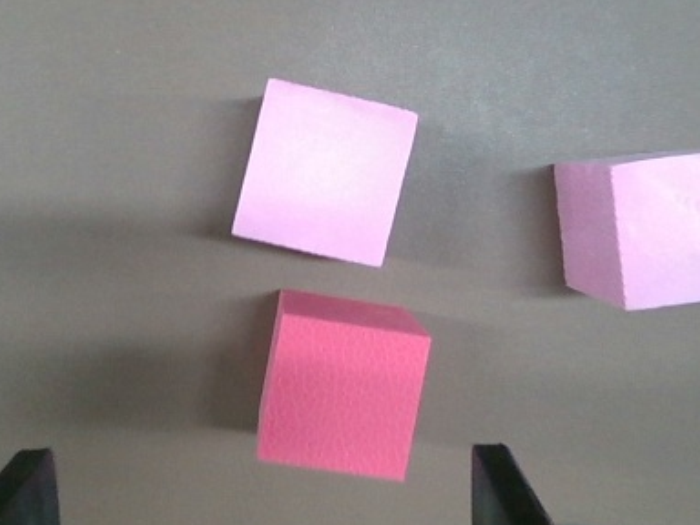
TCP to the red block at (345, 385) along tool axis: 11 cm
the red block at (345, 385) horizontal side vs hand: Right
